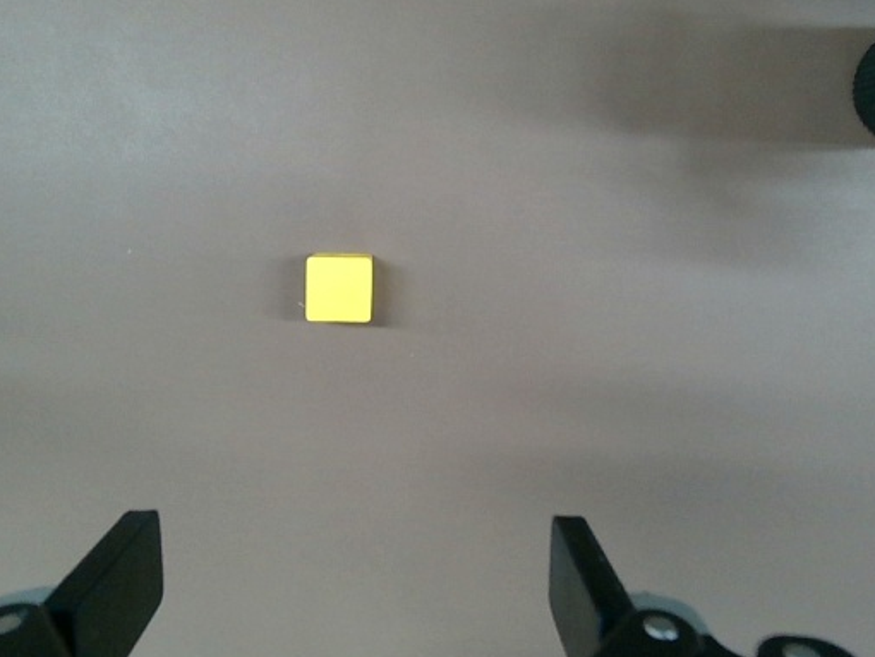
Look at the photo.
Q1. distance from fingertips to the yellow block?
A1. 34.4 centimetres

